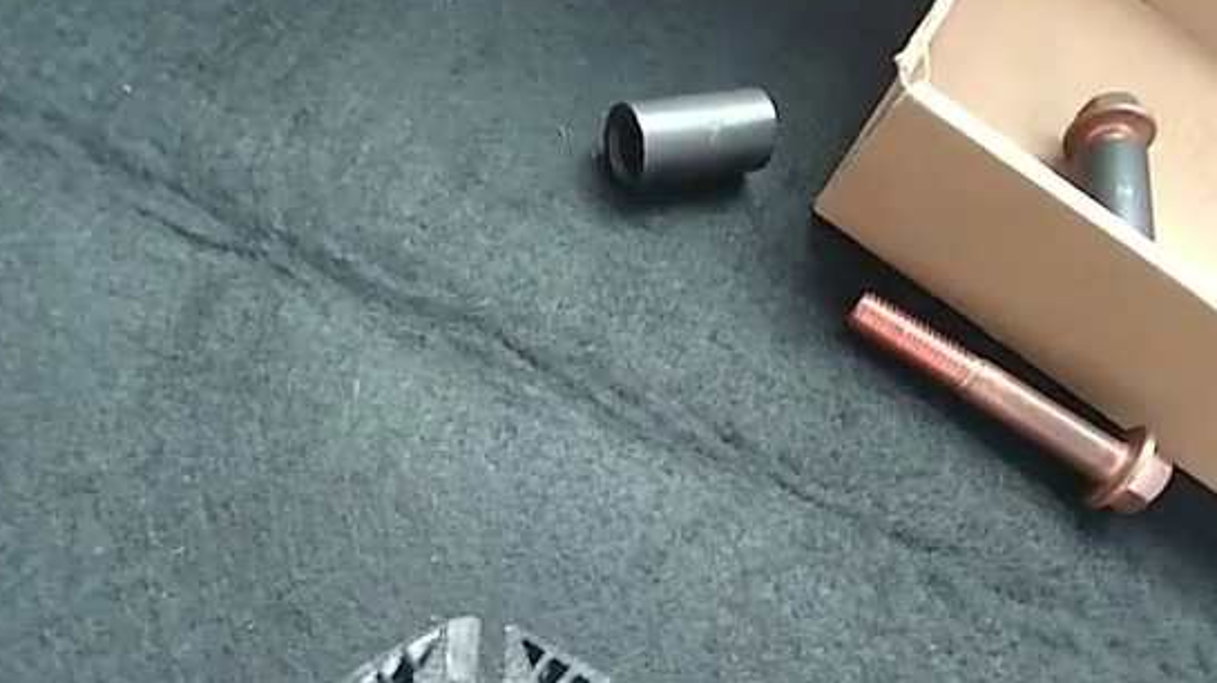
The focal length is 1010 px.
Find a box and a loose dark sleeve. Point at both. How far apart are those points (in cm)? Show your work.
Box: pixel (1041, 235), depth ≈ 21.1 cm
Loose dark sleeve: pixel (691, 137), depth ≈ 22.2 cm
Offset in the image plane ≈ 7.5 cm
Depth offset = 22.2 − 21.1 = 1.1 cm
Distance = √(offset in the image plane² + depth offset²) = √(7.5² + 1.1²) = 7.6 cm
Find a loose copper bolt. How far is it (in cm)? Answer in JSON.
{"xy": [1010, 398], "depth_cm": 22.7}
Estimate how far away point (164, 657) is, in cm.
17.0
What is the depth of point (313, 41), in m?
0.224
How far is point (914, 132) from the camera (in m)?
0.208
